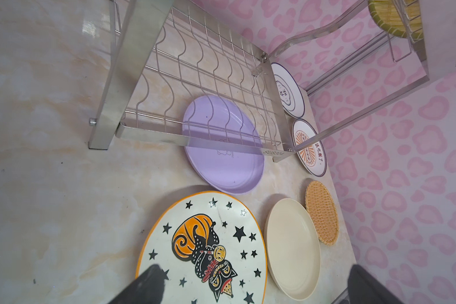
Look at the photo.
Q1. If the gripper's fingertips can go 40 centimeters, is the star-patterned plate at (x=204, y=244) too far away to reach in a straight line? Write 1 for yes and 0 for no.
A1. 0

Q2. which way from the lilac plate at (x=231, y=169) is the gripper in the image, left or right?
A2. right

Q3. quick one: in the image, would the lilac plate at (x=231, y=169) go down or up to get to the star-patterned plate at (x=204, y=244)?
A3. down

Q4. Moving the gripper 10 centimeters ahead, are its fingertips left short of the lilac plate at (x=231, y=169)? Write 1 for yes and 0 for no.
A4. 1

